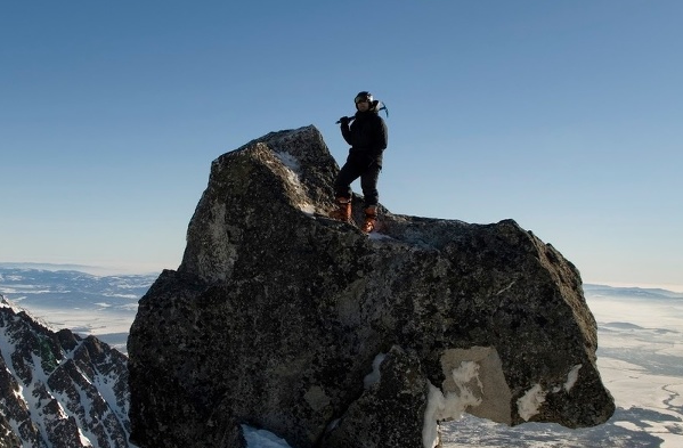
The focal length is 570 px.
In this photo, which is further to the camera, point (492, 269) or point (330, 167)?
point (330, 167)

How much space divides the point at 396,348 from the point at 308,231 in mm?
3704

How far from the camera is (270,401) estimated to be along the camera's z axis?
13545 mm

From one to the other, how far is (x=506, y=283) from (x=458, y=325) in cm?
148

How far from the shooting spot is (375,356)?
13.5 m

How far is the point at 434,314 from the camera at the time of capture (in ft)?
43.7

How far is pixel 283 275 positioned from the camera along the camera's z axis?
1427 centimetres

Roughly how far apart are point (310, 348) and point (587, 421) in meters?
6.73

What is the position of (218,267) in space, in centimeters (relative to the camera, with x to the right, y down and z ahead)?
(-331, 118, 1509)

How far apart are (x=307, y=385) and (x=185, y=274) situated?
193 inches

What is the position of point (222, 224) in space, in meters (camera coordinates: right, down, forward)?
(-3.21, 0.02, 15.28)

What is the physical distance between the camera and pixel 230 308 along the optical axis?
14.2 meters

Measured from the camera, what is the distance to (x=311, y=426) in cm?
1323

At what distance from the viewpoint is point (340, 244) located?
14.2m

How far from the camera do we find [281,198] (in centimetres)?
1502

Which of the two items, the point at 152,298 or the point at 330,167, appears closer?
the point at 152,298

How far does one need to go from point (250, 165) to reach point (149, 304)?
452 cm

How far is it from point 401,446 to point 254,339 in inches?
175

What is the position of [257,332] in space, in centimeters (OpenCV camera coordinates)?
(-212, 273, 1403)

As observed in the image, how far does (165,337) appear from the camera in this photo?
1419 centimetres
